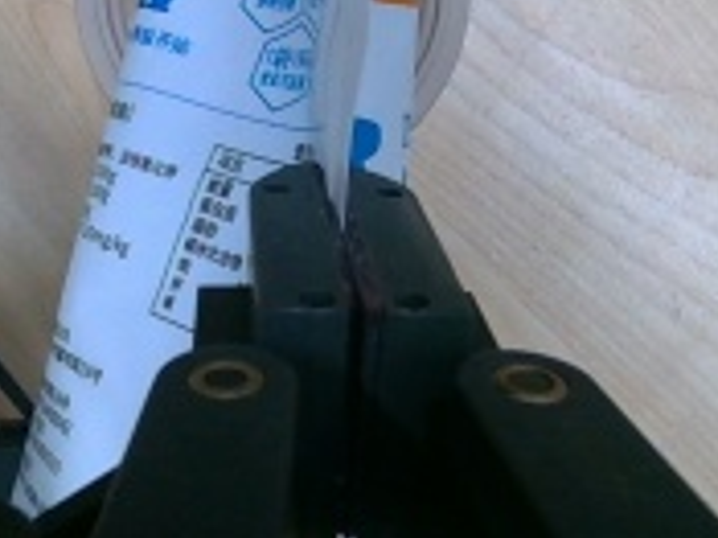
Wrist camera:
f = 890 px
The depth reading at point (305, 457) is 9cm.
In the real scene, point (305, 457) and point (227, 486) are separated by 2cm, point to point.
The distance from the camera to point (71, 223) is 26cm.
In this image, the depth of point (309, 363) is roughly 8cm.
